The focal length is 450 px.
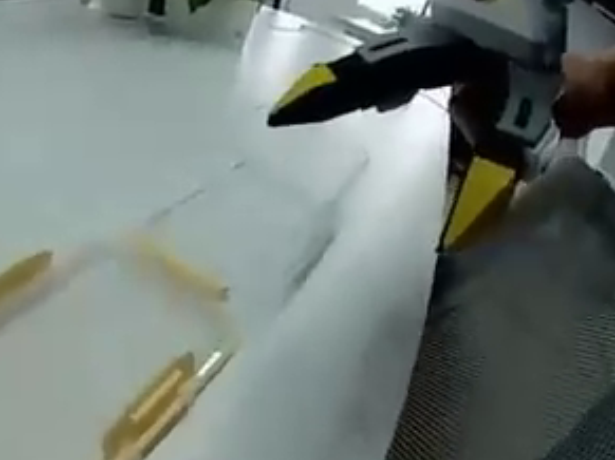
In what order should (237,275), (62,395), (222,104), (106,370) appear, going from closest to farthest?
(62,395), (106,370), (237,275), (222,104)

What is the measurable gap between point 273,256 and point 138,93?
1.020ft

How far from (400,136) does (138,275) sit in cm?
57.1

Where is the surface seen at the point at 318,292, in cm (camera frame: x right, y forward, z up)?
(0.8, 30.8, -4.2)

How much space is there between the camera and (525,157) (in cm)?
19.8

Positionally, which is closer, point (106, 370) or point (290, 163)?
point (106, 370)

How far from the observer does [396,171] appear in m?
0.573

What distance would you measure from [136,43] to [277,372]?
2.279 feet

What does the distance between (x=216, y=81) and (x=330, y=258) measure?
397 millimetres

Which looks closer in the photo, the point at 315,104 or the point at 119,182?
the point at 315,104

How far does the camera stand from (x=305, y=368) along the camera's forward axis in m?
0.248

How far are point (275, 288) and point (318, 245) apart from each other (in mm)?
74

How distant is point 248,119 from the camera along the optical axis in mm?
535

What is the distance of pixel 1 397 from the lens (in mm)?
156

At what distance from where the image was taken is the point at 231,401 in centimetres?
20.9

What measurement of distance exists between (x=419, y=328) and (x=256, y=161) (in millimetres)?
224

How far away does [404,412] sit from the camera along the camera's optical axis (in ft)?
0.881

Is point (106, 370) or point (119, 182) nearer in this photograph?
point (106, 370)

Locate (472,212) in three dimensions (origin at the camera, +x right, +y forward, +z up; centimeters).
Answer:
(7.1, 18.2, 1.0)

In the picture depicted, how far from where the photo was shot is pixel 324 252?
0.352 m

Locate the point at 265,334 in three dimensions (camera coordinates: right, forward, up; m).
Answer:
(-0.024, 0.256, -0.061)

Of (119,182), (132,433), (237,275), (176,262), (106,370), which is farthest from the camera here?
(119,182)

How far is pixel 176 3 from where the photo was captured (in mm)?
836
